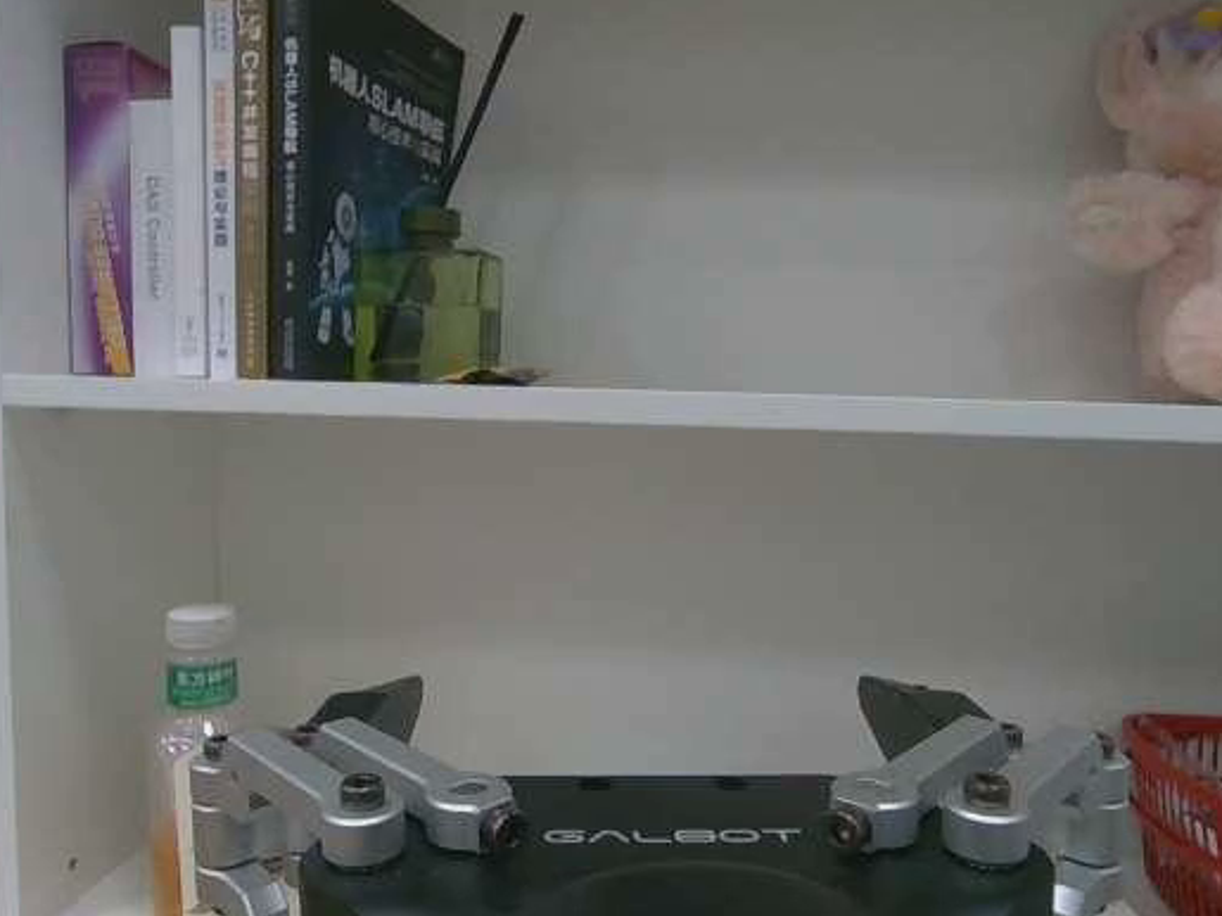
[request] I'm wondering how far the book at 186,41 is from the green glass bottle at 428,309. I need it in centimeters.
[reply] Approx. 21 cm
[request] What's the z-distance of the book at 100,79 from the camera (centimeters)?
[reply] Approx. 57 cm
